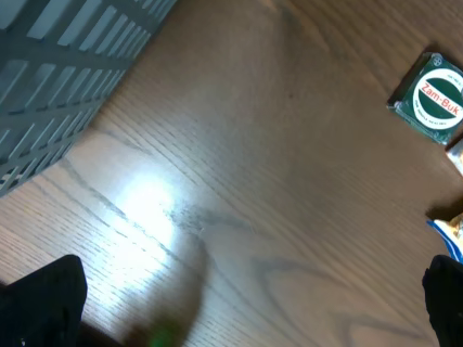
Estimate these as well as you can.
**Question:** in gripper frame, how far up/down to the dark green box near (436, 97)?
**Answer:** 25 millimeters down

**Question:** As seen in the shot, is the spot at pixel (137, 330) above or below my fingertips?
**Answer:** below

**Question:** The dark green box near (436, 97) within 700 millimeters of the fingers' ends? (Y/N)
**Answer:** Y

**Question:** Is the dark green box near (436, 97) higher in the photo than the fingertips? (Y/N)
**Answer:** Y

